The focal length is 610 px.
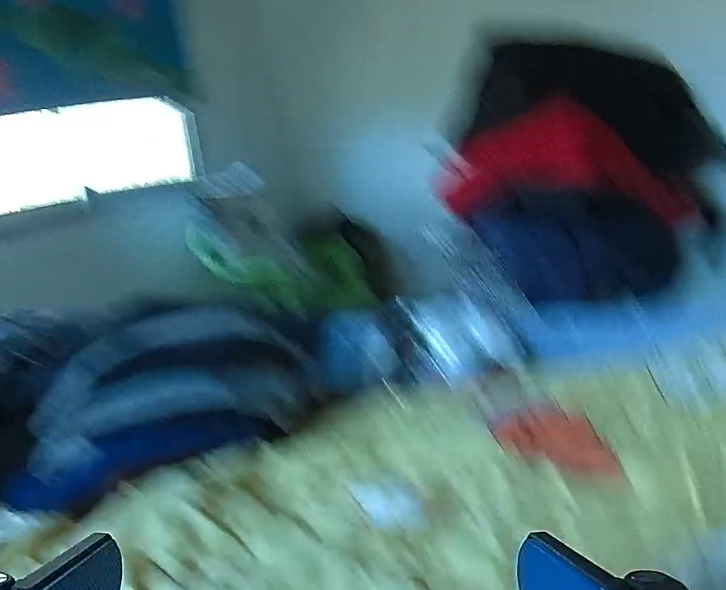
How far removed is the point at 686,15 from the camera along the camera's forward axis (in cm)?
170.2

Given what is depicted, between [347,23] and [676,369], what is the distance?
7.566 ft

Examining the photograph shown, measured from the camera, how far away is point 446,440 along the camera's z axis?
0.505m

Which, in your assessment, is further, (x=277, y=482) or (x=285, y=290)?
(x=285, y=290)

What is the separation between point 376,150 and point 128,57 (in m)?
1.069

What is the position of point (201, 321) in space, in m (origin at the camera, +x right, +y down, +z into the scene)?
(-0.176, 0.027, 0.662)

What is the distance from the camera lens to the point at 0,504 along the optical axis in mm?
549

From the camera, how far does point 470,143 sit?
1.782m

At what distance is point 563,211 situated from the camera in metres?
1.403

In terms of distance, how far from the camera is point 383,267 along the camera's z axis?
2578 millimetres

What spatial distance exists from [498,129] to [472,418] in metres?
1.293

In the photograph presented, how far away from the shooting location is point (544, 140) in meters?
1.476

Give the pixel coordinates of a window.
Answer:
(59, 159)

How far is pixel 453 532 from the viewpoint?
0.366 metres

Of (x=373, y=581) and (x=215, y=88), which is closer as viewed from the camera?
(x=373, y=581)

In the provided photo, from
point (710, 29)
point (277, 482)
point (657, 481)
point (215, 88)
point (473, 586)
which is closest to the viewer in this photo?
point (473, 586)

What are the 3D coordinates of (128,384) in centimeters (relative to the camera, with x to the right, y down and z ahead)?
(-21.5, 7.8, 53.1)

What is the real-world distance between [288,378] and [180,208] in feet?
6.027
